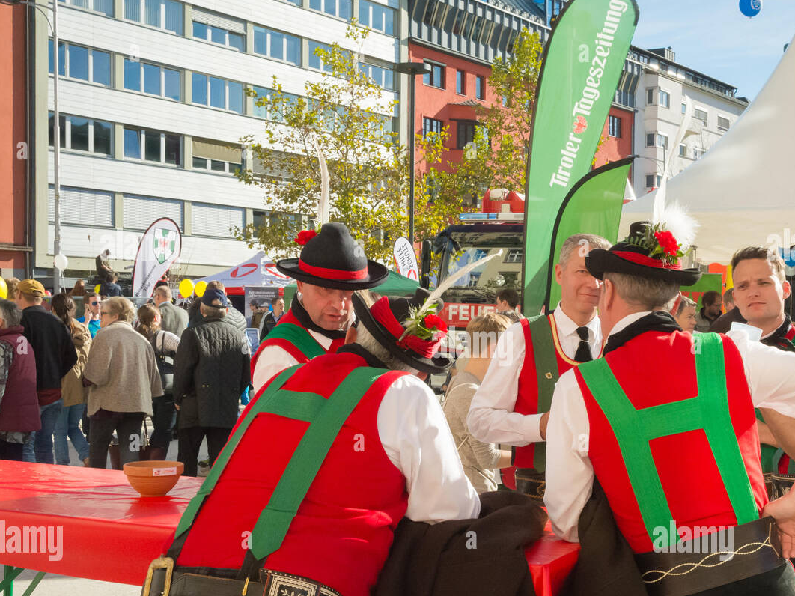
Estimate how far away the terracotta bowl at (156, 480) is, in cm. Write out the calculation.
Opposite edges: (122, 471), (183, 470)
Real span ≈ 22.1 cm
Apparent span = √((183 - 122)² + (471 - 470)²) = 61 px
Focal length ≈ 930 px
Distance = focal length × real span / apparent span = 930 × 22.1 / 61 = 336.9 cm
